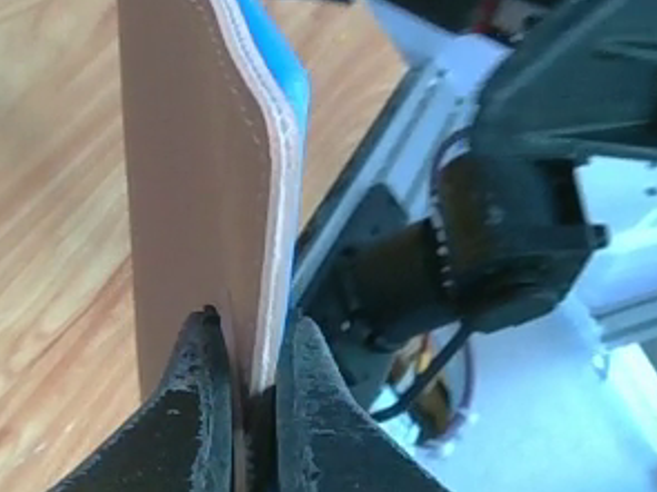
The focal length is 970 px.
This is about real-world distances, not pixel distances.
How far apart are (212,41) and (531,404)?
0.655m

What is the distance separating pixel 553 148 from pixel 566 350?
0.640 m

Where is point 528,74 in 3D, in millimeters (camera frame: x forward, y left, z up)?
(189, -39, 33)

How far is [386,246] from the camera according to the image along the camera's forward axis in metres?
0.553

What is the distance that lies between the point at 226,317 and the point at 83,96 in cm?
36.5

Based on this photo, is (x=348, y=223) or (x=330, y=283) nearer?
(x=330, y=283)

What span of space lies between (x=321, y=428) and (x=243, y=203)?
0.098 ft

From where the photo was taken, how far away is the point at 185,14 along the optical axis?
12.3 cm

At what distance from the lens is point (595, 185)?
1.637ft

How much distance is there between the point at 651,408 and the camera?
3.061 feet

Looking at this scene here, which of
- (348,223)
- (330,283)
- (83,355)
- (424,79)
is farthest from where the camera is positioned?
(424,79)

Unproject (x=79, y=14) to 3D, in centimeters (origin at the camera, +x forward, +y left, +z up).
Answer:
(48.2, 12.8, 11.8)

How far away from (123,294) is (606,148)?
0.890 feet

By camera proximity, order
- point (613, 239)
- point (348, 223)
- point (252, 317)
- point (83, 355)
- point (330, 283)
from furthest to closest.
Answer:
point (348, 223) > point (330, 283) > point (613, 239) > point (83, 355) > point (252, 317)

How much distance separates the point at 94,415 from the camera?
0.402 m

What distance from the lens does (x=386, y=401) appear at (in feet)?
1.900

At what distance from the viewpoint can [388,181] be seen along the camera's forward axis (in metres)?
0.683

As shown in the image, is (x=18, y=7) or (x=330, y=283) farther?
(x=330, y=283)

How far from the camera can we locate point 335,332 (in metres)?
0.549

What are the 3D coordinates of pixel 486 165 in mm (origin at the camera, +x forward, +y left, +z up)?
(509, -82, 42)

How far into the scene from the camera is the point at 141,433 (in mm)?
95

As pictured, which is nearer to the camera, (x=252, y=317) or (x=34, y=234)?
(x=252, y=317)

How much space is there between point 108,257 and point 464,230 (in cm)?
18.4
